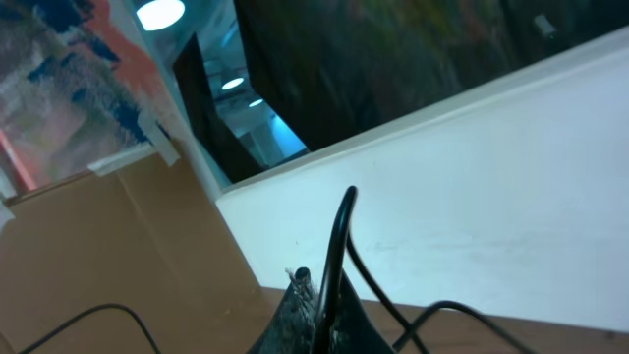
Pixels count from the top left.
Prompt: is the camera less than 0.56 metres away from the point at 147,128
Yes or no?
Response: no

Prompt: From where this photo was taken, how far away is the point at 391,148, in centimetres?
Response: around 55.6 centimetres

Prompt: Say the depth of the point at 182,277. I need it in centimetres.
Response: around 101.3 centimetres

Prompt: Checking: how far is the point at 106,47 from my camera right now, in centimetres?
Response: around 104.0 centimetres

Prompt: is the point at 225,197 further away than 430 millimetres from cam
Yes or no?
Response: yes

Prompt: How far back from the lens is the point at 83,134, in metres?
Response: around 0.948 metres

